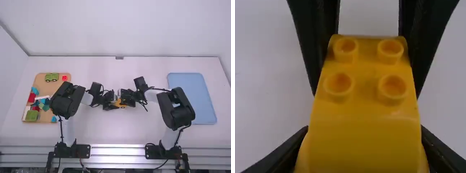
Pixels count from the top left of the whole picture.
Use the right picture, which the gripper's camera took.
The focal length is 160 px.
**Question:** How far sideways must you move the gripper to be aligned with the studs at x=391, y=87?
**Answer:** right by 1 cm

